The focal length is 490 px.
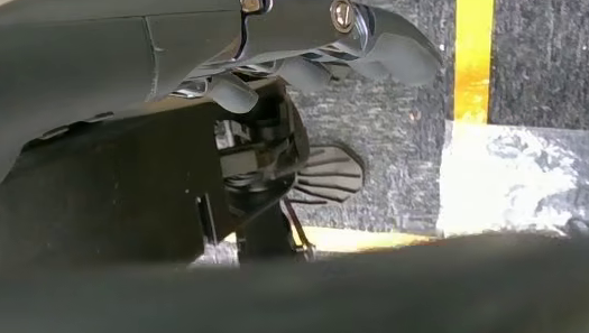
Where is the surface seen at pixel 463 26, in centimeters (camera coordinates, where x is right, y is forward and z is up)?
(21.2, 61.2, 17.5)

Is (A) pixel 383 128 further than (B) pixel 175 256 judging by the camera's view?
Yes

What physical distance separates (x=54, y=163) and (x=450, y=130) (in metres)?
0.556

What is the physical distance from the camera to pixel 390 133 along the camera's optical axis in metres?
0.694

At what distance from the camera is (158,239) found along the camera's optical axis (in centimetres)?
25.4

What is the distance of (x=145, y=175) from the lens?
245 millimetres

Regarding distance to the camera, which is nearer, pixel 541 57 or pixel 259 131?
pixel 259 131

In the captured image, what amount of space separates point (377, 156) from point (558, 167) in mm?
239

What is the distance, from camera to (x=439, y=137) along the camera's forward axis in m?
0.673

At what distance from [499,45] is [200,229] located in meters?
0.488

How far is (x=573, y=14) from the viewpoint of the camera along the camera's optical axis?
0.567 metres

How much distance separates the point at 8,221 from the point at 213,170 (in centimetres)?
11.2

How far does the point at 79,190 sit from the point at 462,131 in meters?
0.551

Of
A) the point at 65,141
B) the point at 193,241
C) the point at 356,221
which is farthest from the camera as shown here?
the point at 356,221

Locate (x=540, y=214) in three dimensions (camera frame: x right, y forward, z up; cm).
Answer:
(34.0, 66.6, -6.7)

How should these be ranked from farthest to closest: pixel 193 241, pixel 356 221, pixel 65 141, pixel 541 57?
pixel 356 221 → pixel 541 57 → pixel 193 241 → pixel 65 141

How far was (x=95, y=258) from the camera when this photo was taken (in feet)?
0.749

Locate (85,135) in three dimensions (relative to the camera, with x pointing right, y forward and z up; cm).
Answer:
(-9.6, 22.4, 1.4)

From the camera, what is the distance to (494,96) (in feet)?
2.064

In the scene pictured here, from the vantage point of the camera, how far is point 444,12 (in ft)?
2.015

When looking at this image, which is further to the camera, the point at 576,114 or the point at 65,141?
the point at 576,114

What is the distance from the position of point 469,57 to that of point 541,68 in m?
0.086

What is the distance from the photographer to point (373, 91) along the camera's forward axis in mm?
680
